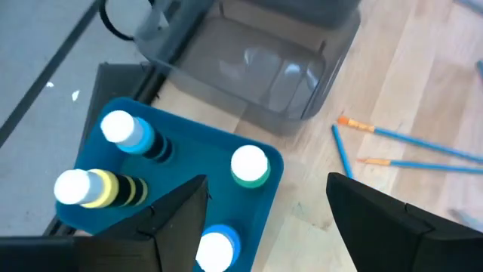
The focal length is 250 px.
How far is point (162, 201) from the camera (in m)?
0.078
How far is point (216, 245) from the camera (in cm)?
17.0
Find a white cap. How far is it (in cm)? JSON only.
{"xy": [249, 158], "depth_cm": 18.3}
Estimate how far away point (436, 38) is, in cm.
30.9
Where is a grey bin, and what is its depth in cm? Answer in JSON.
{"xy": [250, 56], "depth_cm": 31.8}
